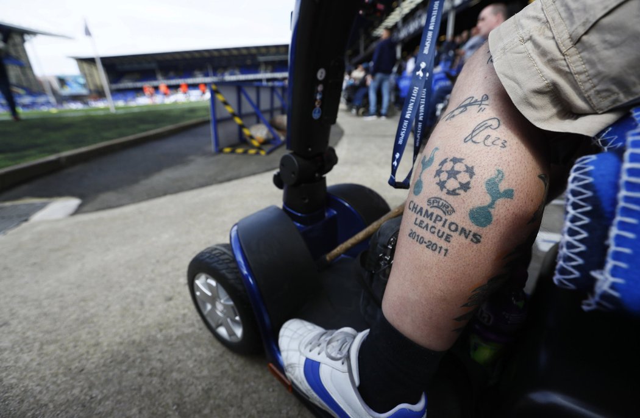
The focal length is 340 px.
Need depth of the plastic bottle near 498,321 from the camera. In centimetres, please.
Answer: 49.5 cm
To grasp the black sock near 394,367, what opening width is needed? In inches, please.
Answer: 3.9 in
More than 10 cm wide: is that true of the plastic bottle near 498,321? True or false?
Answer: False
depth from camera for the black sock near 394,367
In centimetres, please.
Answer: 42.2 cm
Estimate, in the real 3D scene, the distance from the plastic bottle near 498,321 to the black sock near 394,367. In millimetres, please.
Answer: 185 mm
